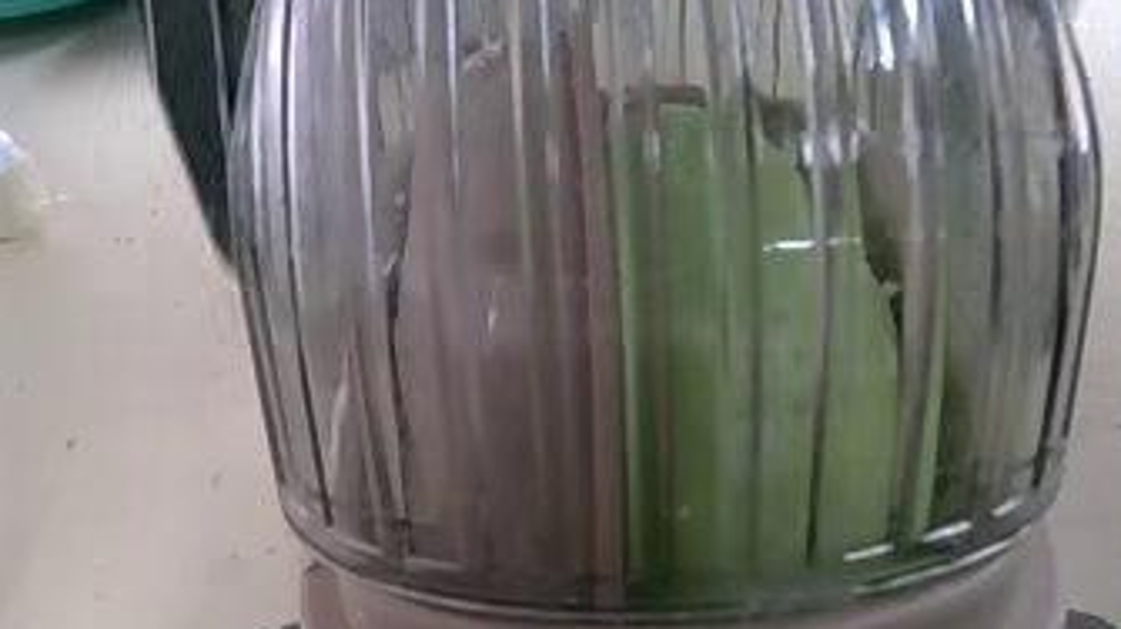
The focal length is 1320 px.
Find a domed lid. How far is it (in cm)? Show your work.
Location: (490, 229)
Edge pixels: (236, 163), (1096, 189)
Size in the image = √((1096 - 236)² + (189 - 163)²) = 860 px
Actual size ≈ 4.2 cm
Depth = focal length × actual size / size in the image = 1320 × 4.2 / 860 = 6.4 cm
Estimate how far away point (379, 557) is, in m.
0.07
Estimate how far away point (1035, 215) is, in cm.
6.1
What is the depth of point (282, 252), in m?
0.06
